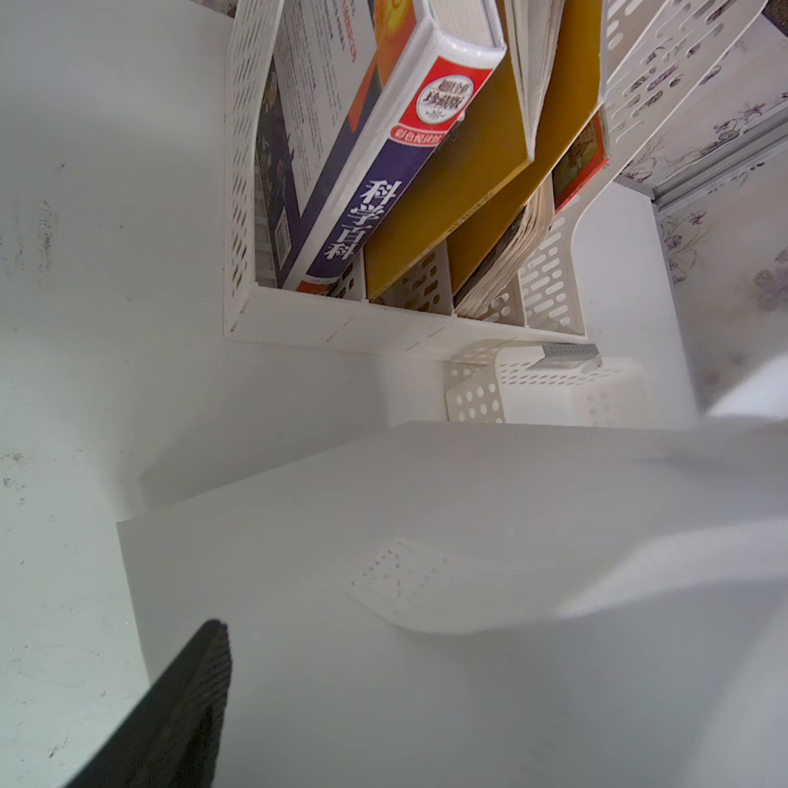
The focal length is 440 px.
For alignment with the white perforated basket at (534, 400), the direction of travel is right.
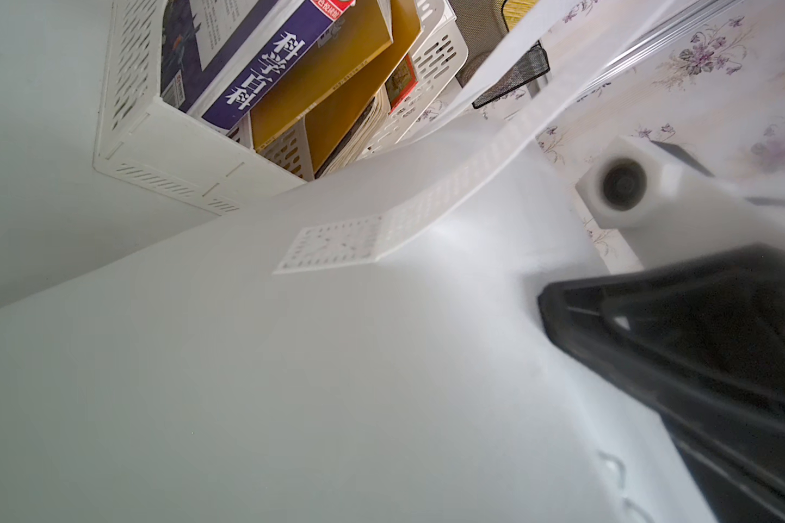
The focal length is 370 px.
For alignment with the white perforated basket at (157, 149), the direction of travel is left.
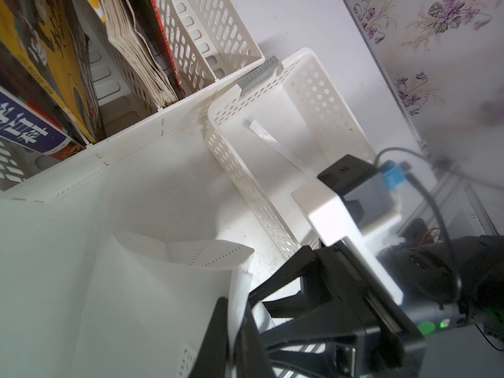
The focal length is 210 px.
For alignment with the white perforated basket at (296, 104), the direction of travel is right.
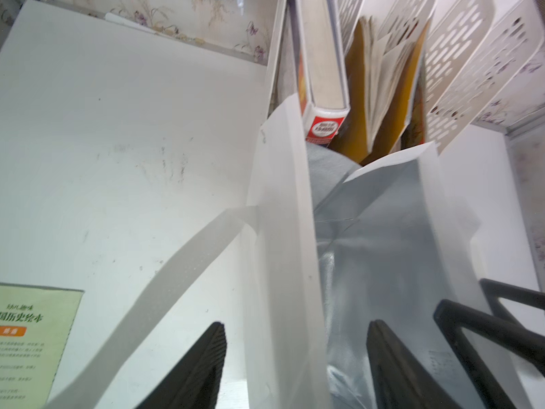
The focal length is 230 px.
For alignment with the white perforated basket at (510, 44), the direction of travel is right.
